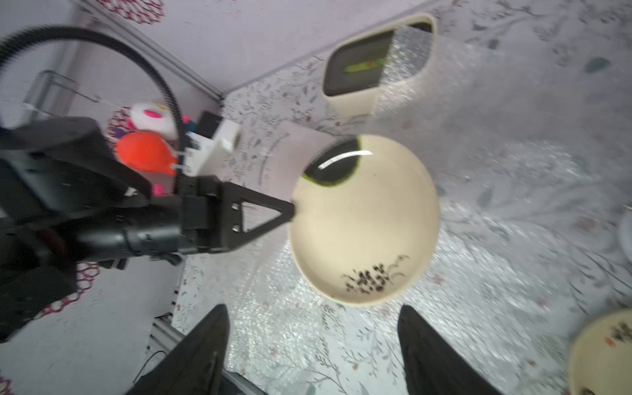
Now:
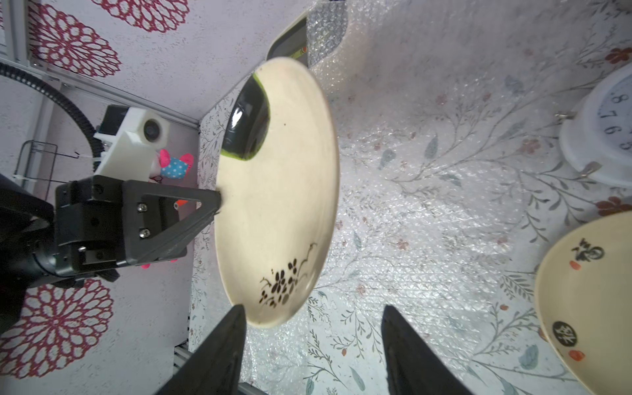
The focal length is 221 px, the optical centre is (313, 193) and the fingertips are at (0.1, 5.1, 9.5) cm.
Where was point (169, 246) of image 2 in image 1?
[248, 241]
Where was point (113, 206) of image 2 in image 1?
[216, 201]
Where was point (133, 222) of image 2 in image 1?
[228, 217]
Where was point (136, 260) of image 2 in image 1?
[229, 249]
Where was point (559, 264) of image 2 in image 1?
[596, 338]
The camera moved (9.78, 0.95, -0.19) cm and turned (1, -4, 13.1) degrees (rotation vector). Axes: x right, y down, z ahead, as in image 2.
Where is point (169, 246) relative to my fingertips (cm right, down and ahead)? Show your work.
Same point in image 1: (248, 241)
Lens distortion: small
Without the rotation = (248, 241) rotated by (-1, 4, -13.1) degrees = (277, 256)
Parallax in x = 277 - 169 = 108 px
Pixels from centre = 277 - 313 = -36 px
Depth = (focal length × move right - pixels from centre × move ahead) / parallax = (221 × 9.78 - (-36) × (-0.19)) / 108 = (2161.38 - 6.84) / 108 = 2154.54 / 108 = 19.9 cm
Right of the camera ≈ -13.0 cm
Down from the camera ≈ 4.4 cm
From the fingertips = (right, down, depth) - fingertips = (-13.0, 4.4, 19.9) - (0.1, 5.1, 9.5) = (-13.1, -0.7, 10.4) cm
If I closed now, would that point be between the fingertips? no
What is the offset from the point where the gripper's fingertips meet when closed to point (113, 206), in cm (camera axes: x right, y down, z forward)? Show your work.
Same point in image 1: (216, 201)
Lens distortion: small
Without the rotation = (216, 201) rotated by (-1, 4, -13.1) degrees = (238, 224)
Parallax in x = 238 - 113 = 125 px
Pixels from centre = 238 - 313 = -75 px
Depth = (focal length × move right - pixels from centre × move ahead) / parallax = (221 × 9.78 - (-75) × (-0.19)) / 125 = (2161.38 - 14.25) / 125 = 2147.13 / 125 = 17.2 cm
Right of the camera = (x - centre x) × depth / focal length = (113 - 313) × 17.2 / 221 = -15.6 cm
Down from the camera = (y - centre y) × depth / focal length = (206 - 193) × 17.2 / 221 = 1.0 cm
From the fingertips = (right, down, depth) - fingertips = (-15.6, 1.0, 17.2) - (0.1, 5.1, 9.5) = (-15.7, -4.1, 7.7) cm
If I closed now, would that point be between the fingertips? no
